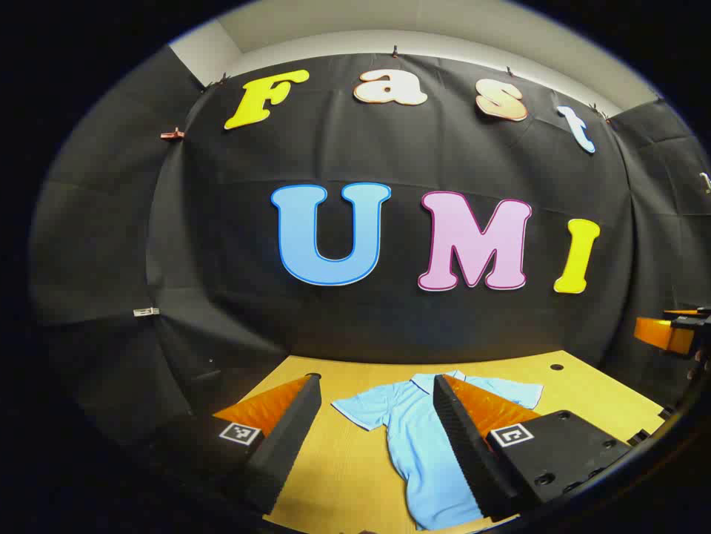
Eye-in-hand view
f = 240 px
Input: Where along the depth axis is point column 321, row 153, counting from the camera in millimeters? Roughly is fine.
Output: 628 mm.
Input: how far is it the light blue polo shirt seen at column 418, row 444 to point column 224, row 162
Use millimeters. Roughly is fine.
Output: 1041 mm.
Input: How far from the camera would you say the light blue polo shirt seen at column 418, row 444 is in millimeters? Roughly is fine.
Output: 337 mm.
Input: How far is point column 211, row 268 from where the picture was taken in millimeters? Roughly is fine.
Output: 682 mm.
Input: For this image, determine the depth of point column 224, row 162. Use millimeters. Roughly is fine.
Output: 651 mm.
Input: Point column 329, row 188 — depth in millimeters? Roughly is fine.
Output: 631 mm.
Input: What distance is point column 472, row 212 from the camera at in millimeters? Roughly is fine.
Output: 600 mm.
